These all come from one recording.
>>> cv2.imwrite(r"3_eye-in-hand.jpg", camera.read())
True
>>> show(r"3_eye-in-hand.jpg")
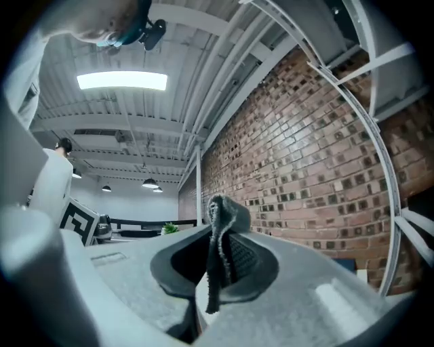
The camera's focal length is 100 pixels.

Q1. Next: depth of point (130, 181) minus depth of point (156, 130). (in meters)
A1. about 2.02 m

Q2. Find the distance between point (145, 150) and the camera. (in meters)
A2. about 2.59 m

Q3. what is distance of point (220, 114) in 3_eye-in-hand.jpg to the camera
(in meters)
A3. about 1.91 m

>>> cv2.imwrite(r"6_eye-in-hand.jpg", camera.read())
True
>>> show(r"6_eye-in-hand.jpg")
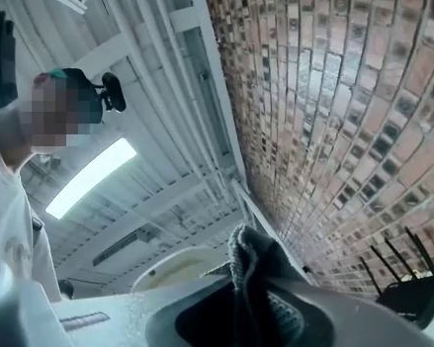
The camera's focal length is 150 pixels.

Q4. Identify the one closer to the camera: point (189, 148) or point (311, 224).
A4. point (311, 224)

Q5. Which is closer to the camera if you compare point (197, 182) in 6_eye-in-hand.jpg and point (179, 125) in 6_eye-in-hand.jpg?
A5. point (179, 125) in 6_eye-in-hand.jpg

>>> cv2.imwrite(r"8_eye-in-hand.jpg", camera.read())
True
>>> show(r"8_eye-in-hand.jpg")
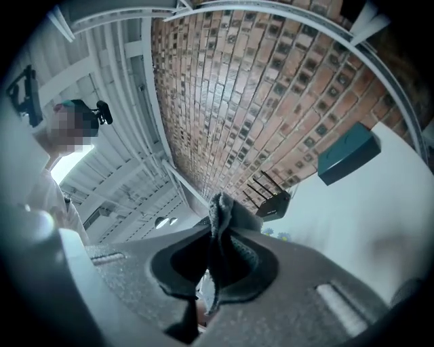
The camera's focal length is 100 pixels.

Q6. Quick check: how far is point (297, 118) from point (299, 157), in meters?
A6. about 0.20 m

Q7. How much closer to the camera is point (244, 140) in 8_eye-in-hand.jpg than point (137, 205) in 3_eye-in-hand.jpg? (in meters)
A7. 3.04 m

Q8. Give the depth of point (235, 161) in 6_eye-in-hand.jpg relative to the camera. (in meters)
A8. about 2.16 m

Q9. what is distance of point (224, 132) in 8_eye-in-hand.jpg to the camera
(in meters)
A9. about 0.69 m

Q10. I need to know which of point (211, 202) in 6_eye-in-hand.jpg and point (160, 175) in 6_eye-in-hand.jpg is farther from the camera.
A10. point (211, 202) in 6_eye-in-hand.jpg

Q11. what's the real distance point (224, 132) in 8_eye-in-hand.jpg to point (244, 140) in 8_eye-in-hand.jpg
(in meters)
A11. about 0.16 m

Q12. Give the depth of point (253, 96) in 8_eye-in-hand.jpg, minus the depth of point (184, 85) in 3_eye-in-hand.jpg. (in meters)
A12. -0.87 m

